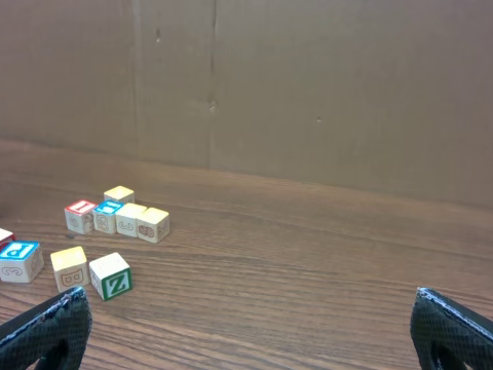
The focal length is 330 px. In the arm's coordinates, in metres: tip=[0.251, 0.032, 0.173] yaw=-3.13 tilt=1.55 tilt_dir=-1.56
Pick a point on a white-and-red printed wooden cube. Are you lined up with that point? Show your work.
White-and-red printed wooden cube: at (79, 216)
Spot straight below the gripper: below the image
Offset right in the image ≈ -0.200 m
Offset up in the image ≈ 0.284 m
Image right, in the arm's axes = (cos(yaw), sin(yaw)) = (cos(-3.13), sin(-3.13)) = (-1.000, -0.012)
Image up, in the arm's axes = (-sin(yaw), cos(yaw)) = (0.012, -1.000)
Move = offset right × image right + offset up × image up = -0.200 × (-1.000, -0.012) + 0.284 × (0.012, -1.000) = (0.203, -0.282) m
New position = tip + move = (0.251, 0.032) + (0.203, -0.282) = (0.454, -0.250) m
Distance to move = √(0.203² + (-0.282)²) = 0.347 m
Lined up (within 0.02 m)? 0.347 ≥ 0.02, so no
